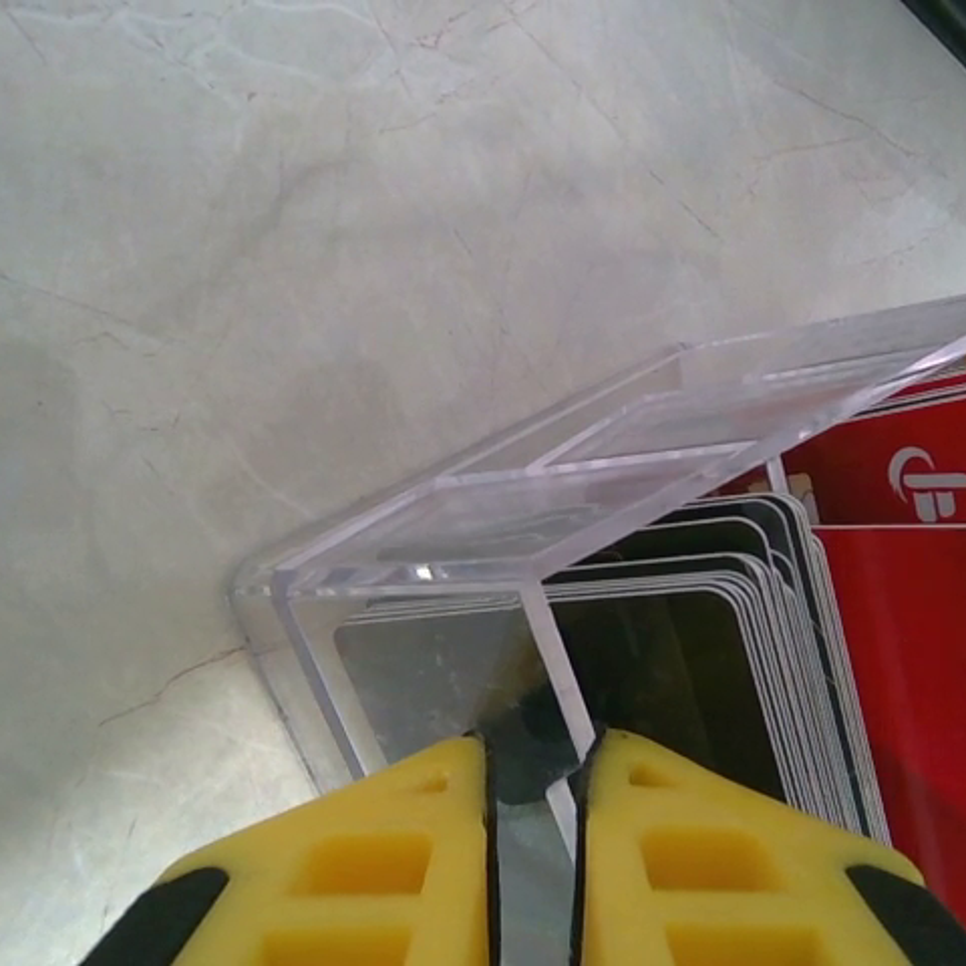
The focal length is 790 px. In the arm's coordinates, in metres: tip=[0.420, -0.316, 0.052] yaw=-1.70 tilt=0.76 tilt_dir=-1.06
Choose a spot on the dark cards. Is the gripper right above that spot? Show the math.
Dark cards: pixel (699, 655)
Spot straight below the gripper: (532, 784)
Gap right in the picture ≈ 0.009 m
Gap up in the picture ≈ 0.017 m
Picture right, in the arm's axes = (cos(yaw), sin(yaw)) = (cos(-1.70), sin(-1.70)) = (-0.129, -0.992)
Picture up, in the arm's axes = (-sin(yaw), cos(yaw)) = (0.992, -0.129)
Move = gap right × picture right + gap up × picture up = 0.009 × (-0.129, -0.992) + 0.017 × (0.992, -0.129) = (0.016, -0.011) m
Target = tip + move = (0.420, -0.316) + (0.016, -0.011) = (0.436, -0.327) m
Length of the move = √(0.016² + (-0.011)²) = 0.019 m
Lined up (within 0.02 m)? 0.019 < 0.02, so yes
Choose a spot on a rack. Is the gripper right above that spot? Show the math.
Rack: pixel (699, 433)
Spot straight below the gripper: (532, 784)
Gap right in the picture ≈ 0.026 m
Gap up in the picture ≈ 0.042 m
Picture right, in the arm's axes = (cos(yaw), sin(yaw)) = (cos(-1.70), sin(-1.70)) = (-0.129, -0.992)
Picture up, in the arm's axes = (-sin(yaw), cos(yaw)) = (0.992, -0.129)
Move = gap right × picture right + gap up × picture up = 0.026 × (-0.129, -0.992) + 0.042 × (0.992, -0.129) = (0.038, -0.031) m
Target = tip + move = (0.420, -0.316) + (0.038, -0.031) = (0.458, -0.347) m
Length of the move = √(0.038² + (-0.031)²) = 0.049 m
Lined up (within 0.02 m)? 0.049 ≥ 0.02, so no
